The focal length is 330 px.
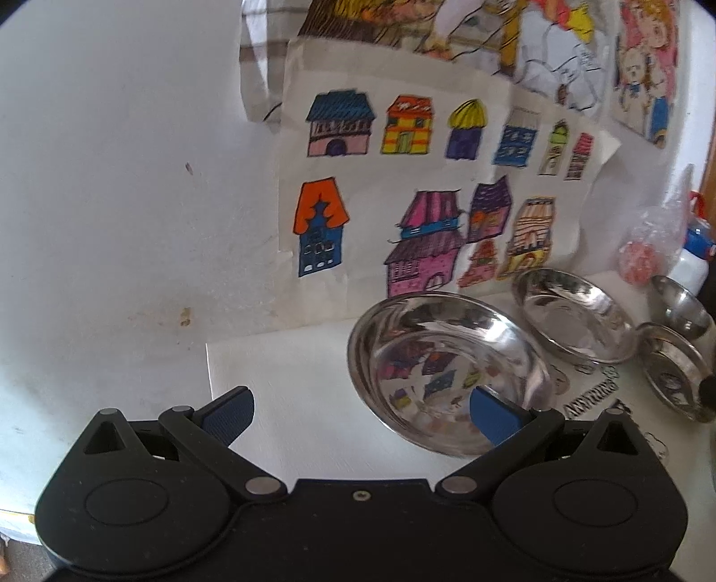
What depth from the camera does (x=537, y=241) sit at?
1.152 ft

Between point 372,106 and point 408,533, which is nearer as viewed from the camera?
point 408,533

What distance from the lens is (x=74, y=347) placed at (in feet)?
0.735

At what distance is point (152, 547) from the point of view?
1.41 inches

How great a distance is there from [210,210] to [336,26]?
6.13 inches

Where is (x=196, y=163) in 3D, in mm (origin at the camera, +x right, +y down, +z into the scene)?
(-110, -97, 190)

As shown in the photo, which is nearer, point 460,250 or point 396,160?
point 396,160

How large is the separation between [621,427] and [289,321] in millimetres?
264

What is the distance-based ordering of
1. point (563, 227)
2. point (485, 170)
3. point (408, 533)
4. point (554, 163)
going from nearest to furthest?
point (408, 533) → point (485, 170) → point (554, 163) → point (563, 227)

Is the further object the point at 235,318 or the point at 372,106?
the point at 235,318

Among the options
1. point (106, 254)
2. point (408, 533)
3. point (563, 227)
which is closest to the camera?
point (408, 533)

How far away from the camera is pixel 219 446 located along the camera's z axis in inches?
2.86

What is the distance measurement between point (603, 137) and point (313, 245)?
14.21 inches

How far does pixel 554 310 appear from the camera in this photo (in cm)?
33.5

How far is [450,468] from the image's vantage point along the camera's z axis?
0.666 ft

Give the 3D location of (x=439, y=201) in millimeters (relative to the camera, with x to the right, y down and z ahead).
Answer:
(68, -92, 274)

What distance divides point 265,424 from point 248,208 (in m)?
0.154

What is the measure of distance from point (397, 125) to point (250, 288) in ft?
0.566

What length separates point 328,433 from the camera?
22.1 centimetres

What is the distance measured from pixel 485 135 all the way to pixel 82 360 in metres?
0.423

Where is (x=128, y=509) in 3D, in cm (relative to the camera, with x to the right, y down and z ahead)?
(-4.3, 3.8, 4.2)

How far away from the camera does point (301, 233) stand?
0.250m

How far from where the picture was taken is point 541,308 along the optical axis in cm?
33.1
